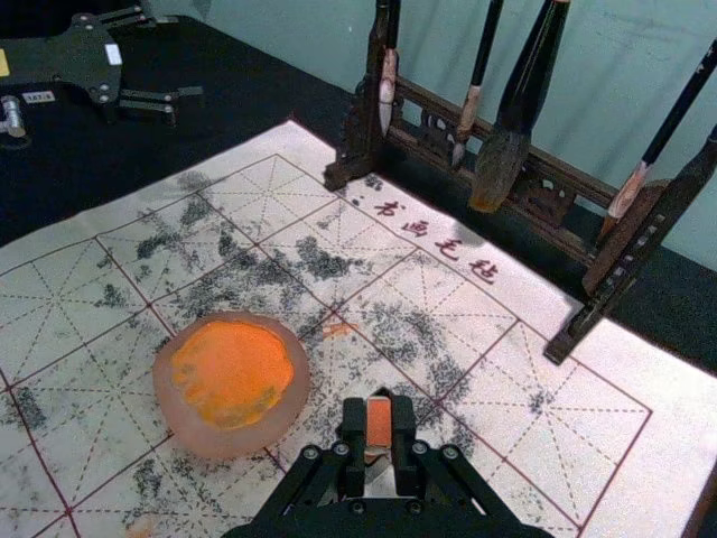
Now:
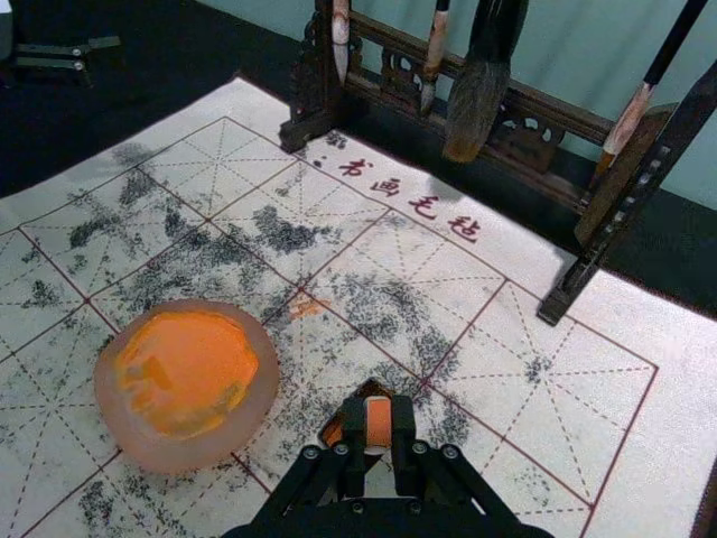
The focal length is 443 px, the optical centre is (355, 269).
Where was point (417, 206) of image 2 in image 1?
[442, 248]
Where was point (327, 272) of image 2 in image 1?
[358, 299]
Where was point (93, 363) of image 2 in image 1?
[151, 359]
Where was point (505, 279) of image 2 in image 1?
[517, 319]
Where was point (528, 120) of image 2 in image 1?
[545, 181]
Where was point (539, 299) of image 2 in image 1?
[546, 340]
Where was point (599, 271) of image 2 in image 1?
[604, 320]
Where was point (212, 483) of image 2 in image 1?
[246, 471]
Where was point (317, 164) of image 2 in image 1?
[355, 202]
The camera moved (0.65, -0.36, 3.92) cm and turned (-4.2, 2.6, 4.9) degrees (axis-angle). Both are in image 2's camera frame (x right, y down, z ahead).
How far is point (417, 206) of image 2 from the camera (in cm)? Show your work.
Same point in image 1: (442, 248)
Lens distortion: small
With the camera's turn undone = (442, 248) rotated by (4.2, -2.6, -4.9) degrees = (418, 209)
Disparity in y = 209 - 206 = 3 px, too small to triangulate
Estimated depth ≈ 33.8 cm
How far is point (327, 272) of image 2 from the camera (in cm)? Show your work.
Same point in image 1: (358, 299)
Lens distortion: small
With the camera's turn undone = (358, 299) rotated by (4.2, -2.6, -4.9) degrees = (339, 267)
Disparity in x = 339 - 327 = 12 px
Pixels from centre = 339 - 355 = -16 px
Depth = (focal length · move right - pixels from centre · move ahead) / disparity = (443 · 0.65 - (-16) · 3.92) / 12 = (287.95 - (-62.72)) / 12 = 350.67 / 12 = 29.2 cm
